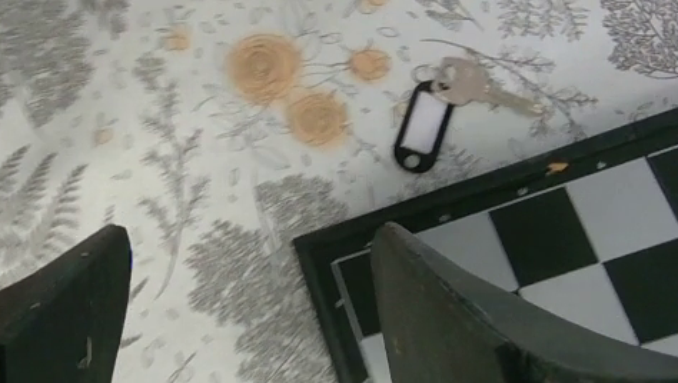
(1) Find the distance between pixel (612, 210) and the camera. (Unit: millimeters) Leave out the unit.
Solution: 283
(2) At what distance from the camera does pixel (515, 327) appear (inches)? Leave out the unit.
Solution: 3.5
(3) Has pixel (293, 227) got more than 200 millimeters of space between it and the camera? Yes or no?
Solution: Yes.
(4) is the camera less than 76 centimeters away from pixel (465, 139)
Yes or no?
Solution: Yes.
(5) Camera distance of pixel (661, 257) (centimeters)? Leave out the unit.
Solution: 27.9
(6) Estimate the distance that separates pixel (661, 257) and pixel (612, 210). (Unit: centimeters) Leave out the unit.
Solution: 2.6
